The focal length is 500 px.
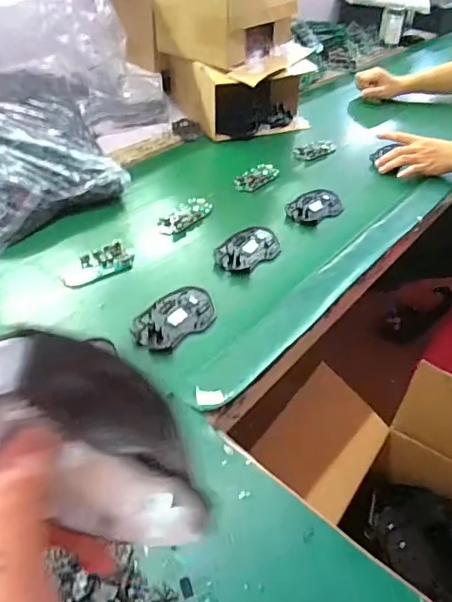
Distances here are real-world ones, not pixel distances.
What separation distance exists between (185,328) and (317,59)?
1.030m

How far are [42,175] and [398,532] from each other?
822 millimetres

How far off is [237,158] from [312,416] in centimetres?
53.2

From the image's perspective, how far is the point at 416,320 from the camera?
149.5 cm

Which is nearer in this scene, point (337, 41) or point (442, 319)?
point (337, 41)

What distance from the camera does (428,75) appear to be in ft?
4.223

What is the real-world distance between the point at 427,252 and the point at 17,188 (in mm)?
1116

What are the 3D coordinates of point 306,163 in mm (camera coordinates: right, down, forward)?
(157, -268, 938)

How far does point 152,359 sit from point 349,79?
42.42 inches

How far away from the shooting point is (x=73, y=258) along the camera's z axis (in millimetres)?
686

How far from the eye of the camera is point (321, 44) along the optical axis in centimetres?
128.4

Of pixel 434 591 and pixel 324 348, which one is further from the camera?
pixel 324 348

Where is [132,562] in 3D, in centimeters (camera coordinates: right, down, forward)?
(-7.4, 21.0, 42.3)

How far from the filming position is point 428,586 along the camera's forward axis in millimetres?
822

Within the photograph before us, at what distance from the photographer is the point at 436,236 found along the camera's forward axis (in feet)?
4.461

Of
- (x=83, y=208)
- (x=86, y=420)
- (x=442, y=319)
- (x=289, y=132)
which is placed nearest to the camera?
(x=86, y=420)

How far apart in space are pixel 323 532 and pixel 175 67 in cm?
95.4

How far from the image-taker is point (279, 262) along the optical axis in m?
0.718

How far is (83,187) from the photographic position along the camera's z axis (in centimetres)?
74.8

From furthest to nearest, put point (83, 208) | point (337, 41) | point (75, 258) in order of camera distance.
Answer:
1. point (337, 41)
2. point (83, 208)
3. point (75, 258)

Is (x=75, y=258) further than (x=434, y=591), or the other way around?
(x=434, y=591)

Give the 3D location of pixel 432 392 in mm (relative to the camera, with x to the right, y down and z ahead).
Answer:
(347, 153, 813)

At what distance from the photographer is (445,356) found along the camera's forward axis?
144.2cm
